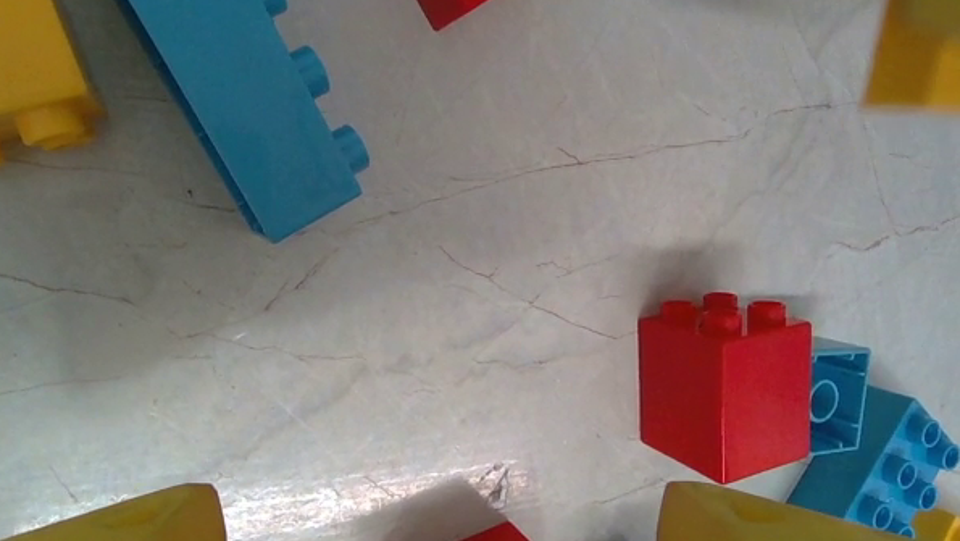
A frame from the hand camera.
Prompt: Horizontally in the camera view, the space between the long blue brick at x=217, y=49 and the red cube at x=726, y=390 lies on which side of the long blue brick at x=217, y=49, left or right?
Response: right

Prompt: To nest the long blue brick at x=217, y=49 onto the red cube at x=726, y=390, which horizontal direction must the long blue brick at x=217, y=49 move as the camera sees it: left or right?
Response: right

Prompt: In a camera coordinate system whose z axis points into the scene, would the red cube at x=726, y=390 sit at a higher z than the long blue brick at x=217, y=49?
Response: yes

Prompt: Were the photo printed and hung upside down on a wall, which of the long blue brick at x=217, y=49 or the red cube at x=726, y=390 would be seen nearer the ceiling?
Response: the red cube

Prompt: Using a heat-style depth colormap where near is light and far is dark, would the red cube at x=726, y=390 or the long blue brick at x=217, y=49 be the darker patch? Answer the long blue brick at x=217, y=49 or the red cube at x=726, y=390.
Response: the red cube

